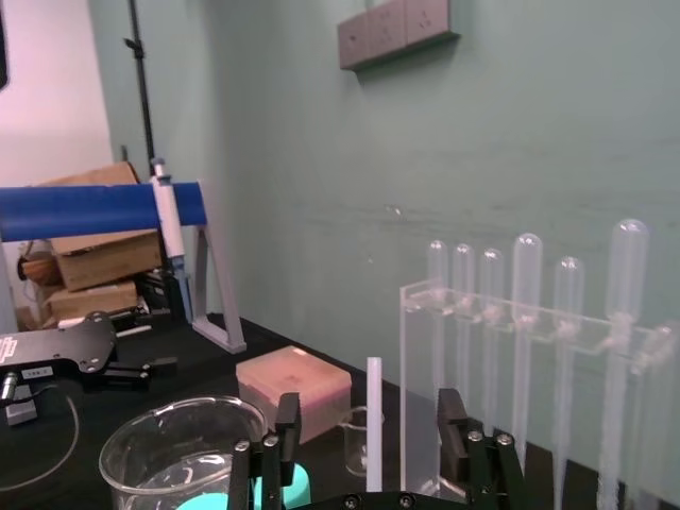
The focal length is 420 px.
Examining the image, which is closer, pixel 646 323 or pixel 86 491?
pixel 86 491

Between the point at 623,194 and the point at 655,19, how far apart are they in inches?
8.07

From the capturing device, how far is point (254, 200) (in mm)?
1259

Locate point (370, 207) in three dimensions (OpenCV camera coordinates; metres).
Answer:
(0.056, -0.116, 0.896)

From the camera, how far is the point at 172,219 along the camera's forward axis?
0.599 metres

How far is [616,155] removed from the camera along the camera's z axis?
54.1 centimetres

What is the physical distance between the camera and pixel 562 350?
0.744 feet

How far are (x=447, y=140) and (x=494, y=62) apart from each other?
140 millimetres

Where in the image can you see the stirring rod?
(374,420)

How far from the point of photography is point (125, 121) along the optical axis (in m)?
2.076

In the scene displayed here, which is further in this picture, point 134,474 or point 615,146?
point 615,146

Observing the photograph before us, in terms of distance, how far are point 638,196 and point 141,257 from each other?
1.783 metres

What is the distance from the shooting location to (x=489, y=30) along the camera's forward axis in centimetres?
63.5

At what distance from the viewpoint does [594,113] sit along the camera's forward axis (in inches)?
21.70

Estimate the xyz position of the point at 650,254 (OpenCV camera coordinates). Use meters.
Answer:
(0.394, -0.009, 0.532)

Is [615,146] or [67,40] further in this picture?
[67,40]

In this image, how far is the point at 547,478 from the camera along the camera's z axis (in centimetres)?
36.6

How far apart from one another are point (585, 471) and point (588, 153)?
15.93 inches
